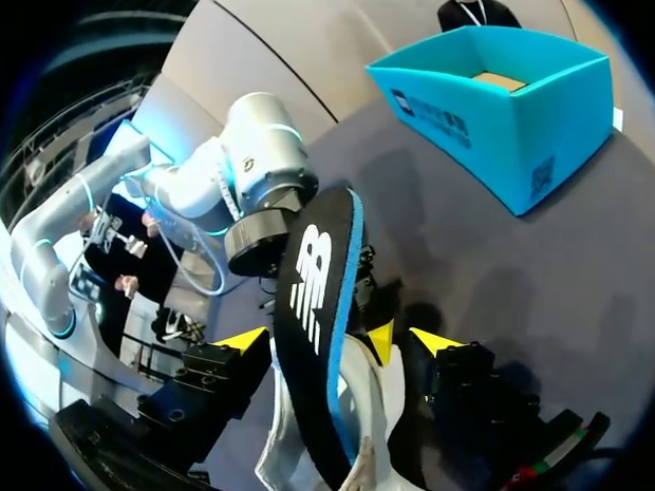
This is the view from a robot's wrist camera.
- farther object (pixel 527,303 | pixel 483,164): pixel 483,164
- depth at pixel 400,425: 14.8 cm
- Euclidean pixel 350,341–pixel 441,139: 29.6 cm
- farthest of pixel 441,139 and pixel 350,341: pixel 441,139
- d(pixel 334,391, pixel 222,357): 4.8 cm
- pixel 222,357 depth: 7.4 cm
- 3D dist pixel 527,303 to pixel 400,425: 16.2 cm
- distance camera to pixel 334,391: 7.9 cm
